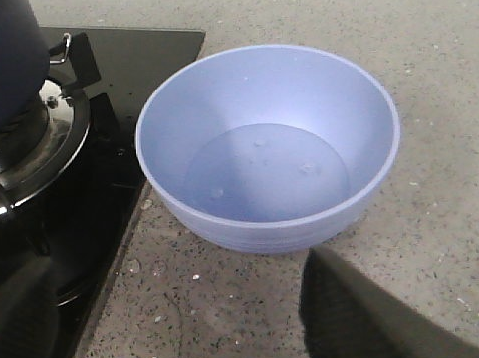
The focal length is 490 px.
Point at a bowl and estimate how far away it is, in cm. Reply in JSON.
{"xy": [267, 144], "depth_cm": 34.7}
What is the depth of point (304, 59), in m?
0.33
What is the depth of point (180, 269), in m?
0.30
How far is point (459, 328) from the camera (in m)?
0.26
